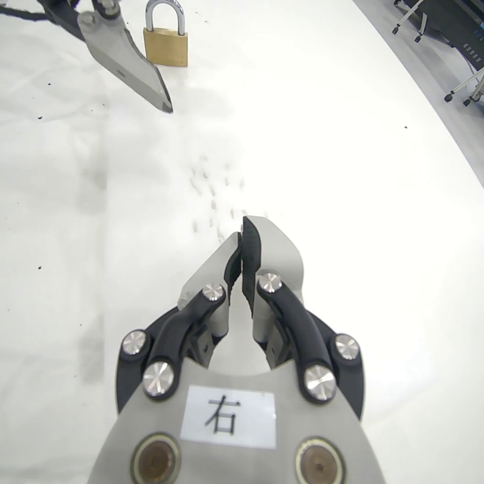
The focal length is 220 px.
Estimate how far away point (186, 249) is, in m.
0.171
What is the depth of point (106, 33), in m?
0.104
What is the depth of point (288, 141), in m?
0.235
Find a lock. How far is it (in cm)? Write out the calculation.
Position in the image: (167, 46)
Opposite edges: (143, 33), (187, 33)
Size in the image = 187 − 143 = 44 px
Physical size ≈ 4.5 cm
Depth = focal length × physical size ÷ size in the image = 220 × 4.5 ÷ 44 = 22.5 cm
